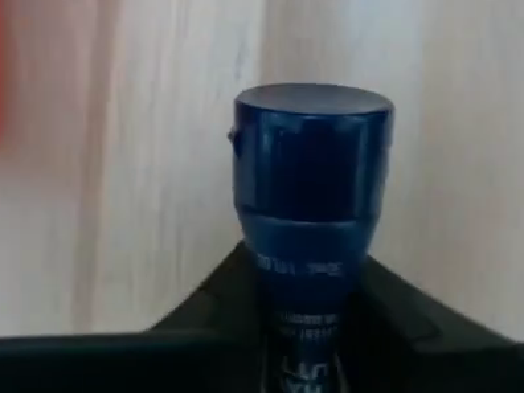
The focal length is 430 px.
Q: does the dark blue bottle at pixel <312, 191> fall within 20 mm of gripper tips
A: Nope
